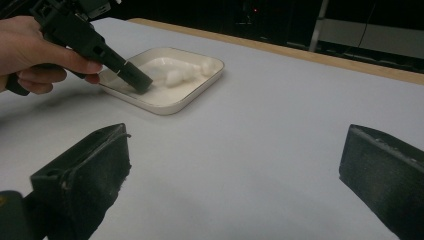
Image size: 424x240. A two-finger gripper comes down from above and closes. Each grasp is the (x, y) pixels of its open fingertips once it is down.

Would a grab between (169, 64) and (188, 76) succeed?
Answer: No

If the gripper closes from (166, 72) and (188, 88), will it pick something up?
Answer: Yes

